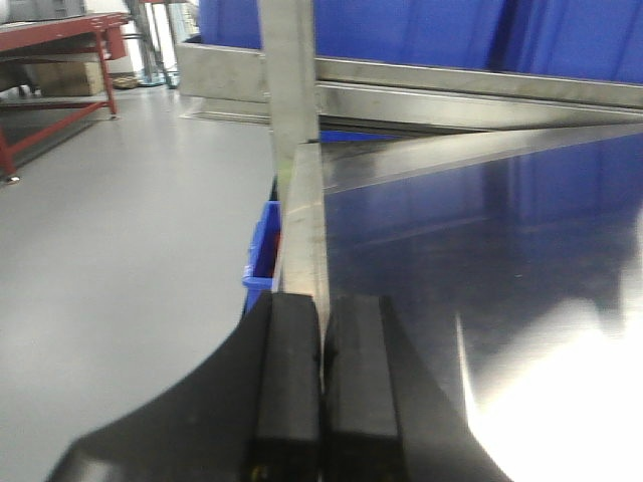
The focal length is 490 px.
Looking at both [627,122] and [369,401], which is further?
[627,122]

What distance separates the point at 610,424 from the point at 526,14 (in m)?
0.632

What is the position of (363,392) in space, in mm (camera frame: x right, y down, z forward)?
(8, 29, 81)

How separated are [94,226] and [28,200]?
0.538 meters

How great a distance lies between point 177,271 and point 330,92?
1.269 meters

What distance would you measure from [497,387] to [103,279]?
5.450 feet

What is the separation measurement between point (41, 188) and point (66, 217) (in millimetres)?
453

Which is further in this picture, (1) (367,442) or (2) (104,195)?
(2) (104,195)

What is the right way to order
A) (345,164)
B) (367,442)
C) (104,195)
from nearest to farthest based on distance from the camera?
(367,442) < (345,164) < (104,195)

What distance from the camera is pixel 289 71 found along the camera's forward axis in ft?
2.038

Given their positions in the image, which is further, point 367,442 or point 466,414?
point 466,414

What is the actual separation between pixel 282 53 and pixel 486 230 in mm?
339

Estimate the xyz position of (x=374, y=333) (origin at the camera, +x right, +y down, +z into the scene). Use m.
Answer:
(0.012, 0.023, 0.098)

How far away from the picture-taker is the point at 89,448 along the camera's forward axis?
0.061 metres

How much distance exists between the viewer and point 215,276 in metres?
1.709

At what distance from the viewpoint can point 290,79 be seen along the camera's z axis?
62.5 centimetres

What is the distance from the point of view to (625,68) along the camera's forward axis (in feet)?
2.347

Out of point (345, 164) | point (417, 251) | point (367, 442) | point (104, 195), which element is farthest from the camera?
point (104, 195)

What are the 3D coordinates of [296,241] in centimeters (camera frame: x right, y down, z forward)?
(-1.4, 2.0, 41.0)

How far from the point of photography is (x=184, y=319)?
1502 millimetres

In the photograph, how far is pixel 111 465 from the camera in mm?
57

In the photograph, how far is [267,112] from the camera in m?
0.683

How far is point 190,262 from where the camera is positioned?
180.0 centimetres
